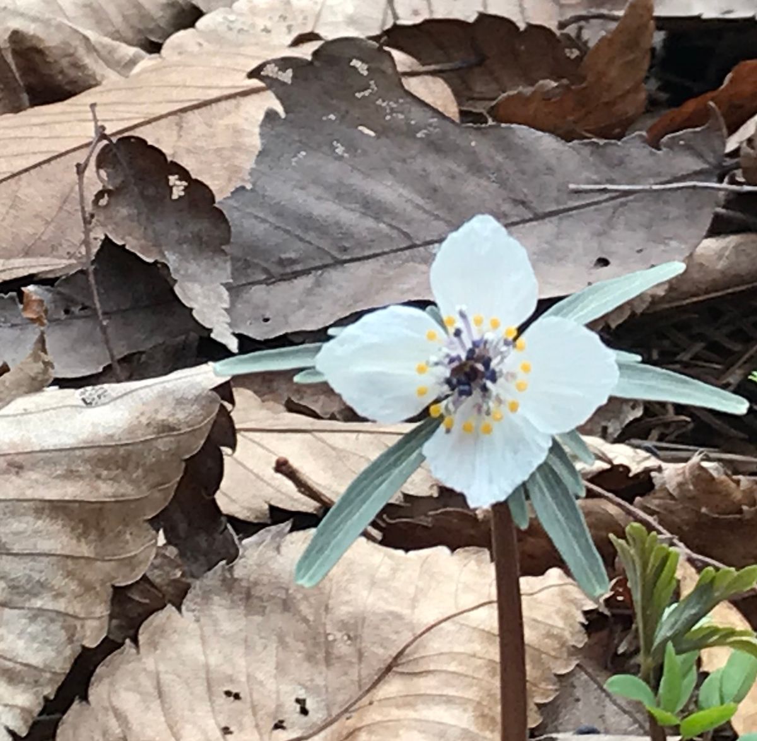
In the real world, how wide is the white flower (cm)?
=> Approximately 1.7 centimeters.
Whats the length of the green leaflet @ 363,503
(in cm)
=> I make the green leaflet @ 363,503 about 1.5 centimeters.
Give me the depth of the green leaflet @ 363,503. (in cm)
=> Somewhere near 12.4 centimeters.
